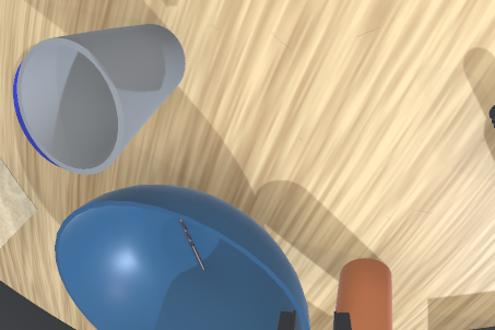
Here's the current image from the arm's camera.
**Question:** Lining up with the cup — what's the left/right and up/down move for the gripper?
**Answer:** left 5.0 inches, up 3.5 inches

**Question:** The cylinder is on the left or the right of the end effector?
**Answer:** right

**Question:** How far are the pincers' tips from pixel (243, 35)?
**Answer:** around 5.9 inches

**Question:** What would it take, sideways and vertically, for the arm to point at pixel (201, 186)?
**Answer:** left 3.1 inches, up 1.1 inches

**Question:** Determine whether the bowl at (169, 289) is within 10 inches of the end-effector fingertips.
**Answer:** yes

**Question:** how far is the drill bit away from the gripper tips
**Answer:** around 6.1 inches

